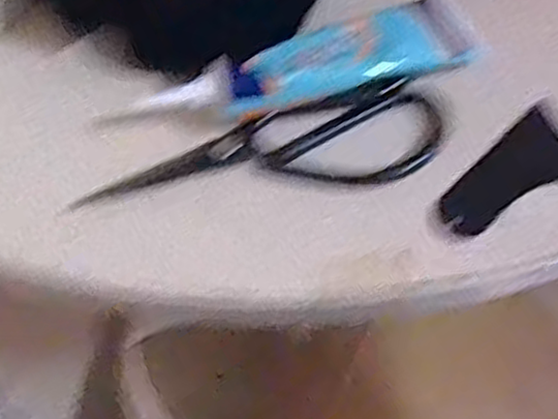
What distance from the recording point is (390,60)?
0.410 m

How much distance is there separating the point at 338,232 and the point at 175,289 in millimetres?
84

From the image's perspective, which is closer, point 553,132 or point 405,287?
point 405,287

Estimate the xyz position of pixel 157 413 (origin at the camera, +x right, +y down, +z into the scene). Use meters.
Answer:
(-0.109, 0.182, 0.705)

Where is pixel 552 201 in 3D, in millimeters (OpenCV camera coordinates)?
(135, -4, 380)

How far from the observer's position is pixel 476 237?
369 mm

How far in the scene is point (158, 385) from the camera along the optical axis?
704 mm

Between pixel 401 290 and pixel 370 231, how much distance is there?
4.0 centimetres

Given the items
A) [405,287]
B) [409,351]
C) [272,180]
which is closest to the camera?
[405,287]

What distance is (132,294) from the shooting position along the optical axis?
0.354 m

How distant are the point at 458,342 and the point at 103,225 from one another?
47.8 cm

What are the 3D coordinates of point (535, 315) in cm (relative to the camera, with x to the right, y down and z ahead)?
(25.4, 10.3, 76.9)

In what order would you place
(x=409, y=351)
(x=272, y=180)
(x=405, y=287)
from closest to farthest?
1. (x=405, y=287)
2. (x=272, y=180)
3. (x=409, y=351)

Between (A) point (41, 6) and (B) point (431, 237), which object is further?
(A) point (41, 6)

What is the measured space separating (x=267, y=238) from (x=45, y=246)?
0.105 metres

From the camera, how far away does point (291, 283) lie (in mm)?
361

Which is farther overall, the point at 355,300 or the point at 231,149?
the point at 231,149

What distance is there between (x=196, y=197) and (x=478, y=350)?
462 mm

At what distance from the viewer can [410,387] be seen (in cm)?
74.6

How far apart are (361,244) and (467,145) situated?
7.7cm

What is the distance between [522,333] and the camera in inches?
30.16

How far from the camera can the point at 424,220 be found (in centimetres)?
37.6

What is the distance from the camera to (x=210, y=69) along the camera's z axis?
38.9cm
